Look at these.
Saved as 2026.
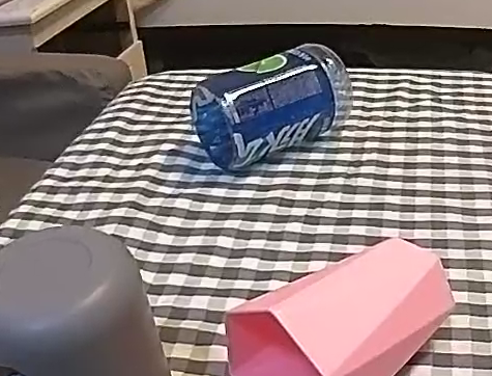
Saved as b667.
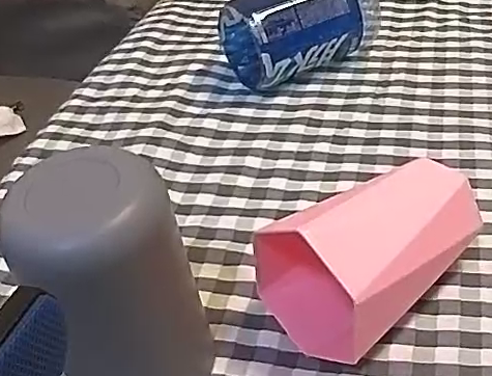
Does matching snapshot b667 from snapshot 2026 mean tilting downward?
yes
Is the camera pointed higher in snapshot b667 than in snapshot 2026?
no
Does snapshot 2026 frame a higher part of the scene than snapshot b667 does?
yes
